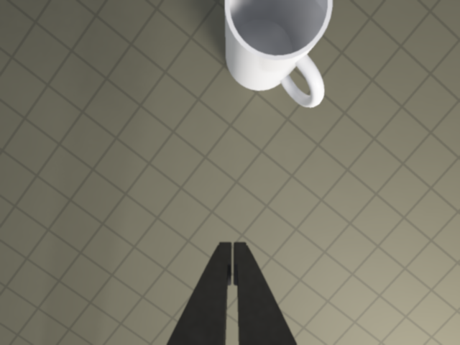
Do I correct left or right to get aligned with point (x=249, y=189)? right
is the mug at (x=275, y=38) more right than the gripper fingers yep
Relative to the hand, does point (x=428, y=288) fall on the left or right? right
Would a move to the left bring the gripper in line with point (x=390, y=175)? nope
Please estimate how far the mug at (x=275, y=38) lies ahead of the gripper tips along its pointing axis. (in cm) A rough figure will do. 11
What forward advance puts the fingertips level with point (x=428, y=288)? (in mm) 129
